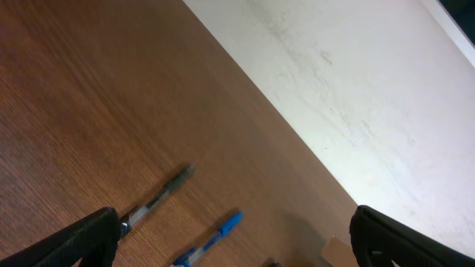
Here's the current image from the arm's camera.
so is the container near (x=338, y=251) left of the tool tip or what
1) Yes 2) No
2) No
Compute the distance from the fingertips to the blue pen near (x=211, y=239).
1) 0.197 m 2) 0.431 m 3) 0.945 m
1) 0.197 m
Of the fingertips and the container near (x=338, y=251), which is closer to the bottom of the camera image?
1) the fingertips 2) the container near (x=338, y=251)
2) the container near (x=338, y=251)
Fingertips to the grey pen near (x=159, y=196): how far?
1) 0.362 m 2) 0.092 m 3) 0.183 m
3) 0.183 m
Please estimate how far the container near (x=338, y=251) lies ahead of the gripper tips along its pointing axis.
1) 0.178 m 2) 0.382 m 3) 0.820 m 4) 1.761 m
1) 0.178 m
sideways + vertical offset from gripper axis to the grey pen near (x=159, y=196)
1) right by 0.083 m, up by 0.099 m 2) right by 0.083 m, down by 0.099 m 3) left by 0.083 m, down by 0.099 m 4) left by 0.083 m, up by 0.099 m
3) left by 0.083 m, down by 0.099 m
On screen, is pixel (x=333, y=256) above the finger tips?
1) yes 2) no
2) no
